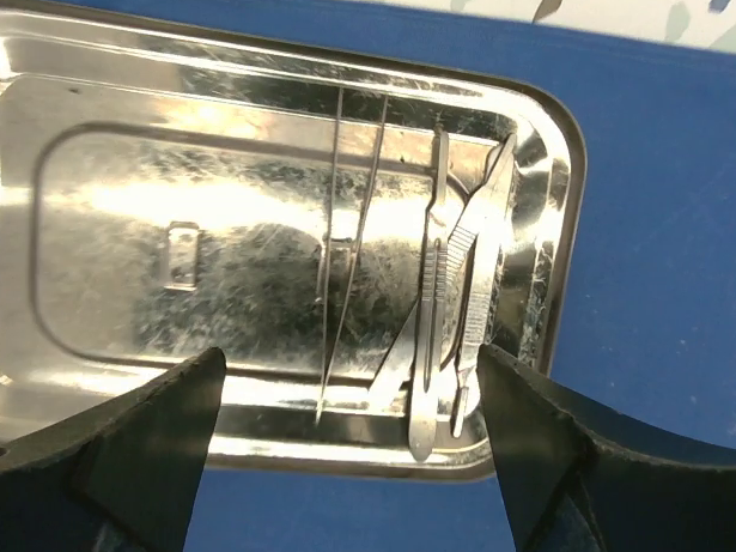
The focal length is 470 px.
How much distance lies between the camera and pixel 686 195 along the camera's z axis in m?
0.198

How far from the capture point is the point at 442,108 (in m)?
0.184

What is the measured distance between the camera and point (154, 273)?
18.5 cm

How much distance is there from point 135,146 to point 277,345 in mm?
94

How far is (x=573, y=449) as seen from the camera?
0.263 feet

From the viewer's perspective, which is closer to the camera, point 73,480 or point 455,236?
point 73,480

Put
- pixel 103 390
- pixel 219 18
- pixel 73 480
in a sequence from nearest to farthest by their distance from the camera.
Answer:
pixel 73 480 → pixel 219 18 → pixel 103 390

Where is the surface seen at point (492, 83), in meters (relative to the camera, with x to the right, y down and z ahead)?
(0.049, -0.076, 0.181)

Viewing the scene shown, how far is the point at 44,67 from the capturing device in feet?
0.561

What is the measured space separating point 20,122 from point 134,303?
78 millimetres

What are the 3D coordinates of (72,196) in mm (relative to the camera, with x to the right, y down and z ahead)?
(-113, -30, 179)

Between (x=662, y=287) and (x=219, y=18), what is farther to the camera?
(x=662, y=287)

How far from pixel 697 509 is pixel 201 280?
173mm

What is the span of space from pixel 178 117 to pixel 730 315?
0.834 ft

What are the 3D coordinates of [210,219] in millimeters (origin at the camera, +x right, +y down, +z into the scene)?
(-62, -22, 184)

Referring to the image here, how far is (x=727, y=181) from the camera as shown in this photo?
0.199m

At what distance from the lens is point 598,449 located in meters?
0.071

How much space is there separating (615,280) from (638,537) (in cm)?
16.2

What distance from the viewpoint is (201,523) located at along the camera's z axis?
0.202 meters

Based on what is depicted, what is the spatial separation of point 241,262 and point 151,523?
0.350ft

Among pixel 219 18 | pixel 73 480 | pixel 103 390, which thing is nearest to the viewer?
pixel 73 480

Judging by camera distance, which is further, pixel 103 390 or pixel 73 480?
pixel 103 390

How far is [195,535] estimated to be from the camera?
0.203 metres
